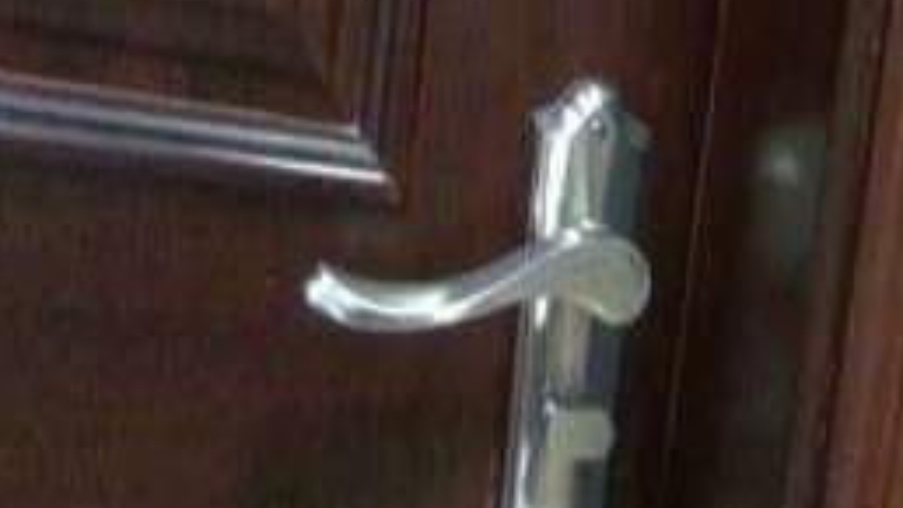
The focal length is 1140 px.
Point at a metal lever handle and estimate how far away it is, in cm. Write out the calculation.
Position in the image: (589, 271)
Edges: (305, 287), (648, 275)
Size in pixels = sqrt((648 - 305)**2 + (287 - 275)**2) = 343 px
Actual size ~ 11.4 cm
Depth = focal length * actual size / size in pixels = 1140 * 11.4 / 343 = 37.9 cm
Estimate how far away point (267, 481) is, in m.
0.41
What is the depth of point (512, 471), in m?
0.42
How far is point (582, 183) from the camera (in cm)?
41.8
